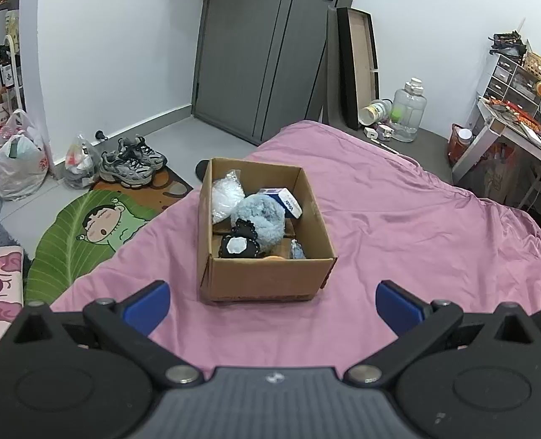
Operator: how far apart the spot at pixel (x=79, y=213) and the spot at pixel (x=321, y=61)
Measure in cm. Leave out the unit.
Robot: 123.0
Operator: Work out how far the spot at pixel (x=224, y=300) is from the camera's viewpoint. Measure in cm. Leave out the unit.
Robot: 42.2
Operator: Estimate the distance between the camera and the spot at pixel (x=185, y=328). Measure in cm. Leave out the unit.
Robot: 38.0
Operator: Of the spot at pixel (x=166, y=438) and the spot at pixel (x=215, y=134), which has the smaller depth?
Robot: spot at pixel (x=166, y=438)
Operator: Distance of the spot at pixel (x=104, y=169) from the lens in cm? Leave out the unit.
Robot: 119.4
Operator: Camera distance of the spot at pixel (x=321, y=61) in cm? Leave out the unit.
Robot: 129.0
